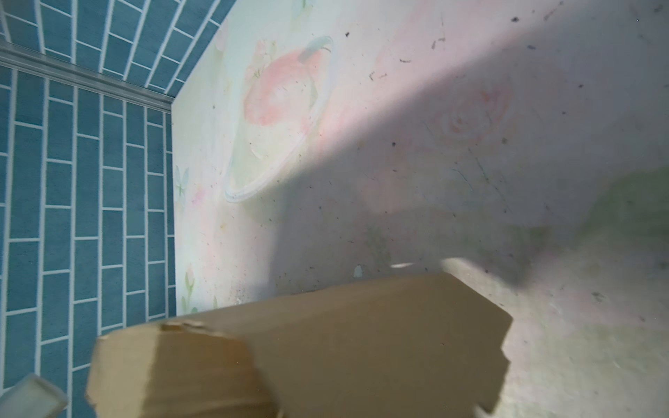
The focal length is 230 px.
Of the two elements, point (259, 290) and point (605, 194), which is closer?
point (605, 194)

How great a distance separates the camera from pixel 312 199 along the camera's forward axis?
25.5cm

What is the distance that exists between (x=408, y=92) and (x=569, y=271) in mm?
148

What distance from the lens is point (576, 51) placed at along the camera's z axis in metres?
0.123

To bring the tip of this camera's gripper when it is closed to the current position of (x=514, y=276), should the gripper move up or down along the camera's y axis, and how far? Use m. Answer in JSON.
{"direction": "up", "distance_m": 0.019}

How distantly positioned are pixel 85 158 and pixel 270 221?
0.555m

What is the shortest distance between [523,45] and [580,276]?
0.124 metres

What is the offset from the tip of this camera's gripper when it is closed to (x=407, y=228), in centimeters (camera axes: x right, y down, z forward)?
(5.3, -4.3, 8.8)

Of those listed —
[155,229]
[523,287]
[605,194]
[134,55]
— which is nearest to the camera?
[605,194]

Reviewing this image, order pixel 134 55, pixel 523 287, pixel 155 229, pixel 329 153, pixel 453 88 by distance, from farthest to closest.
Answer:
pixel 155 229 → pixel 134 55 → pixel 329 153 → pixel 453 88 → pixel 523 287

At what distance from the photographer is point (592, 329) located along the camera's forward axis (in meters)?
0.117

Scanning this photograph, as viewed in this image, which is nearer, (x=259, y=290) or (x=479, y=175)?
(x=479, y=175)

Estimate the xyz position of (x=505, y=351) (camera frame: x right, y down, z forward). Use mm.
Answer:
(98, 74, 140)

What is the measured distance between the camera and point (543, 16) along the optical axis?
132 millimetres

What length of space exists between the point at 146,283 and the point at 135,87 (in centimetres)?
46.6

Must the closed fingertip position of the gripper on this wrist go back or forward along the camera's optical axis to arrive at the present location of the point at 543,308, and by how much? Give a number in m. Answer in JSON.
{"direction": "forward", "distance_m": 0.035}

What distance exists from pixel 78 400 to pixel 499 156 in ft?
2.695

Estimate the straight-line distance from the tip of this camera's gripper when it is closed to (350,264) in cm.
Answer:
12.6

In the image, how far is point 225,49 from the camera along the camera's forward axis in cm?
40.8

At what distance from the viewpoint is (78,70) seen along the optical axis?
52.6cm

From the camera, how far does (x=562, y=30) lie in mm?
127

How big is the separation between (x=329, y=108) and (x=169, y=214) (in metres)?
0.616

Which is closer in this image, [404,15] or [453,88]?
[453,88]

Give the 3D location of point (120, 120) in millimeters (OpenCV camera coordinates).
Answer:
(-550, -231, 589)

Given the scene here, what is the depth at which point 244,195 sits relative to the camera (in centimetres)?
35.4

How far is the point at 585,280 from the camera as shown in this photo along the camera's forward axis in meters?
0.119

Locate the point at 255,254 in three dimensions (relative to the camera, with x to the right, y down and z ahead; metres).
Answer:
(-0.120, 0.047, 0.331)
